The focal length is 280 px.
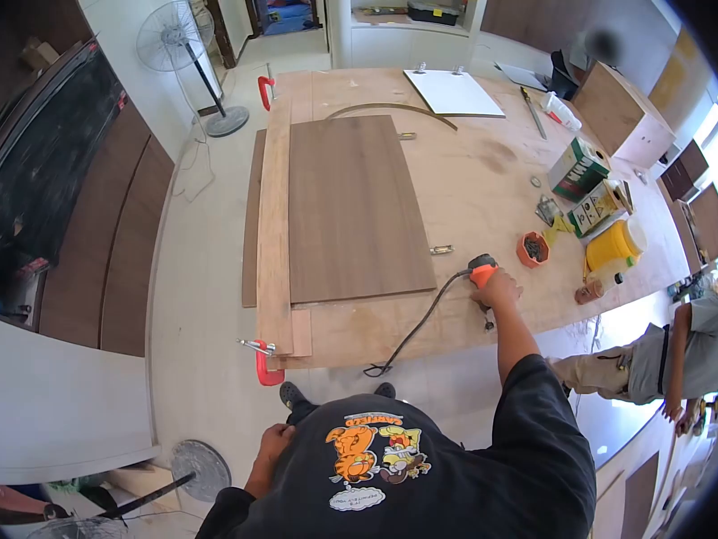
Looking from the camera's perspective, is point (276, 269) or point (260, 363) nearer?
point (260, 363)

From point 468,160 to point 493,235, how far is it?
28.5 cm

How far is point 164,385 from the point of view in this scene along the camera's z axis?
4.104 feet

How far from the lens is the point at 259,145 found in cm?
79.9

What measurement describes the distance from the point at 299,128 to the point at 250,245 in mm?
449

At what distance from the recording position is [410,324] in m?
0.654

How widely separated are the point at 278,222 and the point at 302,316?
24.7cm

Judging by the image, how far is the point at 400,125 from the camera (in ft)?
2.822

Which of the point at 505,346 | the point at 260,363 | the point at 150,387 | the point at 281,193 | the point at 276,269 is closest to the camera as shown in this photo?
the point at 505,346

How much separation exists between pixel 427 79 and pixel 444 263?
90.3 cm

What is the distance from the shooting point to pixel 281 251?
0.666 m

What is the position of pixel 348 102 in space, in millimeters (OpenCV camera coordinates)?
(-31, -635, 914)

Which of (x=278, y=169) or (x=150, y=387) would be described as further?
(x=150, y=387)

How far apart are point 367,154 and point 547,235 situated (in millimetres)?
635

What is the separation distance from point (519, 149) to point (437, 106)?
36.5 cm

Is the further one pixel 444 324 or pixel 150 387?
pixel 150 387

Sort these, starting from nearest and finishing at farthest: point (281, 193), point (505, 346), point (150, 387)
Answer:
point (505, 346)
point (281, 193)
point (150, 387)

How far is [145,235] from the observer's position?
4.232 ft

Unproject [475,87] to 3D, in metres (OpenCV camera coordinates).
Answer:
(0.582, -0.878, 1.039)

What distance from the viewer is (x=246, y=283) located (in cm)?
64.0

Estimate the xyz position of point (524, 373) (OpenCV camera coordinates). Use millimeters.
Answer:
(251, 153, 340)

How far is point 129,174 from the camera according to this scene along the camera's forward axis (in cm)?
111.6

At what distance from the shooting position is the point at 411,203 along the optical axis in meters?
0.737
